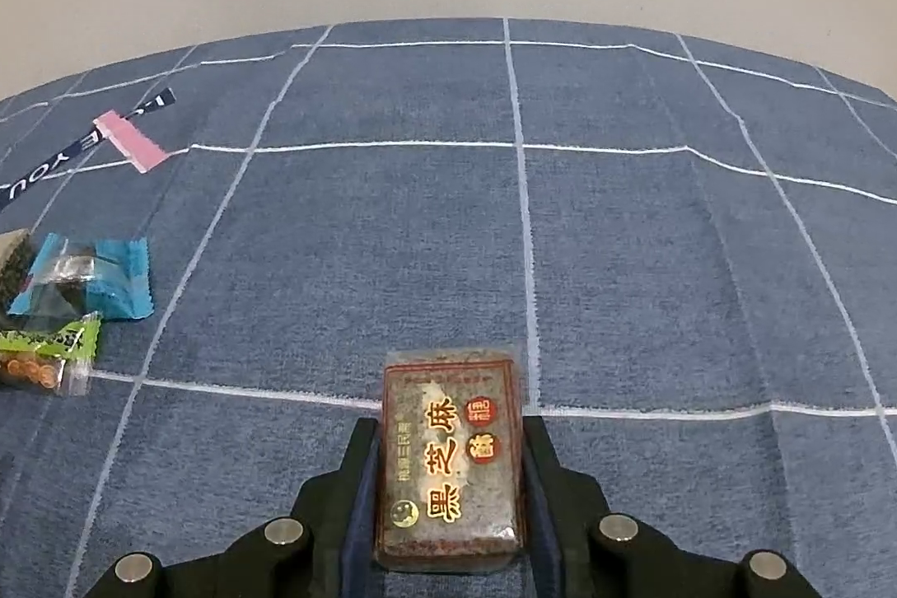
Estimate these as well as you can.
> To set a cup down right next to the blue pack located at [77, 278], which side of the image should it go on, left or right?
Options: right | left
left
> Suppose a person claims the blue pack located at [77, 278] is closer to the lens than the pink strip. Is that person right or wrong?
Options: wrong | right
right
> Would lifting the pink strip straight up in the picture leave it on the right side of the image?
Options: yes | no
no
> If someone named the wrong side of the blue pack located at [77, 278] for the brown snack pack located at [451, 423] from the camera's view, which side would the error say: left or right?
Options: left | right
left
> If the pink strip were nudged slightly rightward in the image, would it get farther sideways from the brown snack pack located at [451, 423]?
Options: no | yes
no
> If the two objects were actually the same size, which would look bigger in the image, the blue pack located at [77, 278] or the pink strip?
Options: the pink strip | the blue pack
the blue pack
